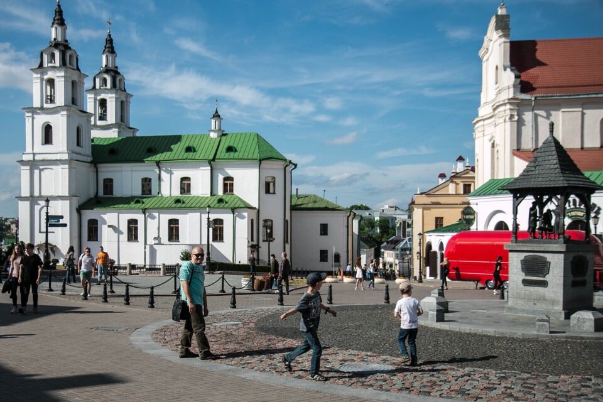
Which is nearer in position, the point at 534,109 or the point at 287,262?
the point at 287,262

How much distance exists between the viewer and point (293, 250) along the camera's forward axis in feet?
217

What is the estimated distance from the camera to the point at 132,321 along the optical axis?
650 inches

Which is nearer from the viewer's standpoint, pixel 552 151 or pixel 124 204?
pixel 552 151

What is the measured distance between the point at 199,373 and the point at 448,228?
136 ft

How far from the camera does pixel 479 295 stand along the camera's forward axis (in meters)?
27.7

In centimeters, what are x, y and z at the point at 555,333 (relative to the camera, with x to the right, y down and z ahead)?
(568, 297, 1358)

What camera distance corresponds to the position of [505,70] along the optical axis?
45.7 m

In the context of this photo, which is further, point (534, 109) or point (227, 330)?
point (534, 109)

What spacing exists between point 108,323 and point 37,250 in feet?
143

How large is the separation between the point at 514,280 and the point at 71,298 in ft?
52.5

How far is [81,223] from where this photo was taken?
2315 inches

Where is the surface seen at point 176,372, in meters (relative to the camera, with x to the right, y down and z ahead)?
(-2.05, 2.80, 9.95)

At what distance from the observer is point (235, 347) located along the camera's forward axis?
12.4m

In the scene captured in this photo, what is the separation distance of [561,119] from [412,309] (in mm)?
38905

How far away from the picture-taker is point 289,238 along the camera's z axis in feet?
203

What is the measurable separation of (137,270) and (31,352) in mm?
40167

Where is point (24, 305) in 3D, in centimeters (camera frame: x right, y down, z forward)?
(-777, 294, 1706)

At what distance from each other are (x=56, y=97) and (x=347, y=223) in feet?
105

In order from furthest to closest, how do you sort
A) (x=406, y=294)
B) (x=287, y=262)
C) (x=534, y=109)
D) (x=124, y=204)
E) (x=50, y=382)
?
(x=124, y=204), (x=534, y=109), (x=287, y=262), (x=406, y=294), (x=50, y=382)

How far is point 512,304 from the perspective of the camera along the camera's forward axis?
55.4 ft

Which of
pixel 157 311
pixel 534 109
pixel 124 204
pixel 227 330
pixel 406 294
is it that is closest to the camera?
pixel 406 294

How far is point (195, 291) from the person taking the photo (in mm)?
10836
